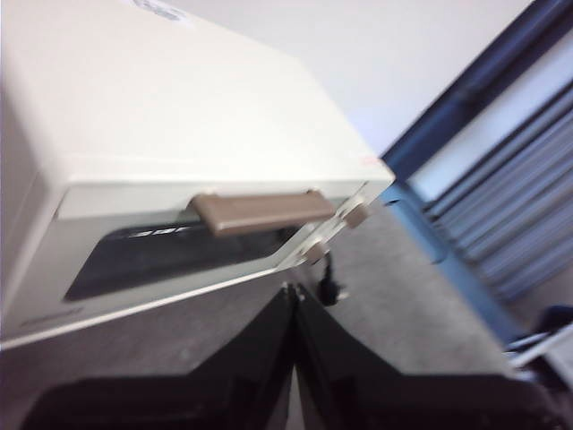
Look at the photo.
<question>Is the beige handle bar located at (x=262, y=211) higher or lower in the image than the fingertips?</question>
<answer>higher</answer>
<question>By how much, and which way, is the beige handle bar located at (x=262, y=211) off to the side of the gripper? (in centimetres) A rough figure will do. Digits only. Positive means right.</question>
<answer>-2</answer>
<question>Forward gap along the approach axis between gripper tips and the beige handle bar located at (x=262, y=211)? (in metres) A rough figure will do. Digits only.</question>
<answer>0.16</answer>
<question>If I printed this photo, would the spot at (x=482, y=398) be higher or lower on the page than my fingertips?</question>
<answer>lower</answer>
